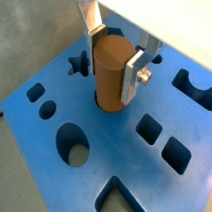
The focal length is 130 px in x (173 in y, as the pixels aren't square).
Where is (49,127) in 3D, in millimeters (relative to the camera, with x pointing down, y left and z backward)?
(19, 64, -154)

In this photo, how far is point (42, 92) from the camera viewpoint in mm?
198

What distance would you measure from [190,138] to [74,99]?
0.137 meters

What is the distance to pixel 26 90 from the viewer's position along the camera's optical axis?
18.3 cm

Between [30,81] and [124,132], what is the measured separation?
14.9cm

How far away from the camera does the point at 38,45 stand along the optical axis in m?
0.243

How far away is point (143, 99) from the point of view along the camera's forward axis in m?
0.160

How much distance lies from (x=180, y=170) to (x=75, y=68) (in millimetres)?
182

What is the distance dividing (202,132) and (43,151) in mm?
172

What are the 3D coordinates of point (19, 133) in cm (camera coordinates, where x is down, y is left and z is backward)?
(2.4, 10.0, -15.3)

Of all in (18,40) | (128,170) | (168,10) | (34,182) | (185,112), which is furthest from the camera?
(18,40)

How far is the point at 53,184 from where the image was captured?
0.412 ft

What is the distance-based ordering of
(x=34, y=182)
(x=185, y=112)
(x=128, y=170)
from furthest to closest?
(x=34, y=182) > (x=185, y=112) > (x=128, y=170)

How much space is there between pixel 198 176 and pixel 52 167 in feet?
0.461

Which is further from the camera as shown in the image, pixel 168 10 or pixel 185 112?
pixel 185 112

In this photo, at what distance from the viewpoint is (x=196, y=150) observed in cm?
12.8

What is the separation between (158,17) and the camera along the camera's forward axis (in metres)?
0.067

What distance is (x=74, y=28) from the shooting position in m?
0.278

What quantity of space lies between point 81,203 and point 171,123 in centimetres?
11.1

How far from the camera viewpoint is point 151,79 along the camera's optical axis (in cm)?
17.4

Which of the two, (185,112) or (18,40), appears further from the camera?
(18,40)

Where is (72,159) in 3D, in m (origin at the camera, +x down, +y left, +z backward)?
(0.057, 0.045, -0.187)
